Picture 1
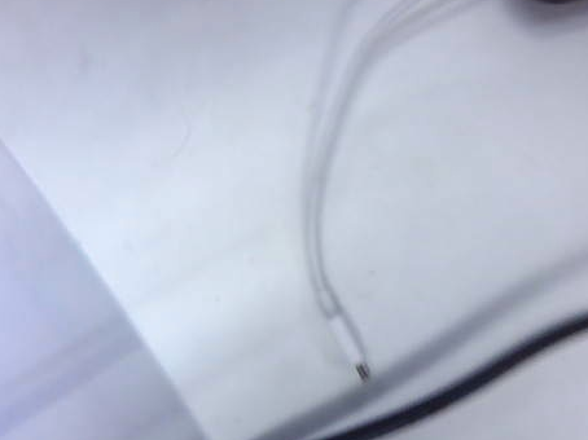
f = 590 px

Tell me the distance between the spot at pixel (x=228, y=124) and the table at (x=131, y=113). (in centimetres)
3.3 cm
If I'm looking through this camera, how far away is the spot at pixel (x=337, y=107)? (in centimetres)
21.8 cm
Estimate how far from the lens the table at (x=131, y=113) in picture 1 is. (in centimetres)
20.1 cm
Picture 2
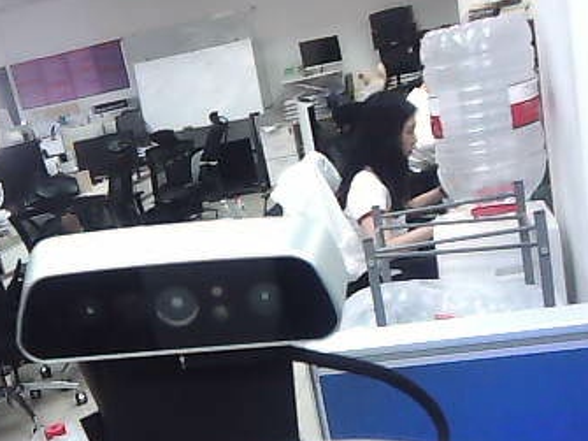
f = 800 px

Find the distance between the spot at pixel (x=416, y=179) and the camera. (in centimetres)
251.0 cm
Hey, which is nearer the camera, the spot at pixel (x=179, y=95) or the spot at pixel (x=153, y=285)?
The spot at pixel (x=153, y=285)
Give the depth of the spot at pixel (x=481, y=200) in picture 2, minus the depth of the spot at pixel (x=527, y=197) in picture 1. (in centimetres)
165.6 cm
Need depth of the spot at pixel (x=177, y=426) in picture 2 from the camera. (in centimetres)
19.7 cm
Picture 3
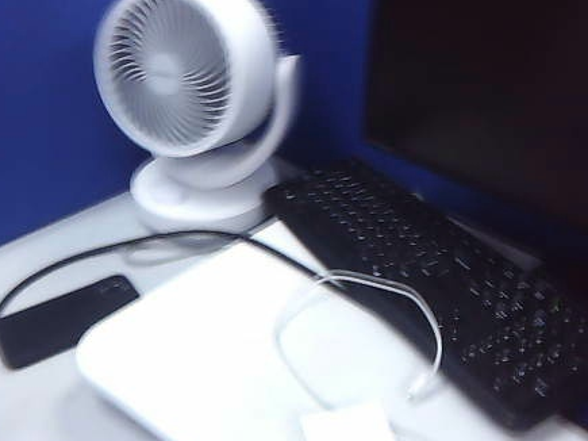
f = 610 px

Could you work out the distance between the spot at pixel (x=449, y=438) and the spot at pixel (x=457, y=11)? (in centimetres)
35.5 cm
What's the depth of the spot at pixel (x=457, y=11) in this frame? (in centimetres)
52.7 cm
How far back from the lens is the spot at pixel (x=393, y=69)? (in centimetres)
60.1 cm
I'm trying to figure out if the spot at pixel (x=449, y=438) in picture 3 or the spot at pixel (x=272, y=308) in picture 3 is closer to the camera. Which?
The spot at pixel (x=449, y=438) in picture 3
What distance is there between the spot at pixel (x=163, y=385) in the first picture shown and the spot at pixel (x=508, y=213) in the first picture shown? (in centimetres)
15.2 cm
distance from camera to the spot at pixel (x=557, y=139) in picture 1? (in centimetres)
23.9 cm
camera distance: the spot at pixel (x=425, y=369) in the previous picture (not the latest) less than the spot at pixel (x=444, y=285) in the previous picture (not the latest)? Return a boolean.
True
